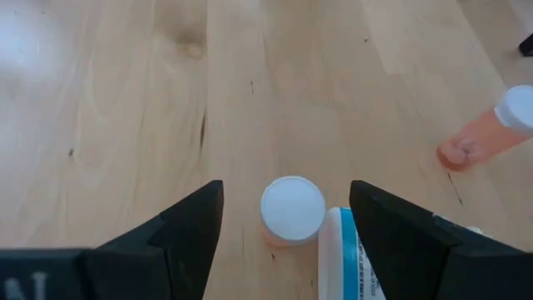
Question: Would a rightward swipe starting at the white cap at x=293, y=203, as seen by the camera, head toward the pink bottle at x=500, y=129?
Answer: Yes

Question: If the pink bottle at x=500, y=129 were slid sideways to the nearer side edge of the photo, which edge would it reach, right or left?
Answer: Right

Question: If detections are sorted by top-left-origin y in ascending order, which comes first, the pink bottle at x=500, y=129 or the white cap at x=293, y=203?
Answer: The pink bottle

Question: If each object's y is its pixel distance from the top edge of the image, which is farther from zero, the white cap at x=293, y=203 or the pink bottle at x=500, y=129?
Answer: The white cap

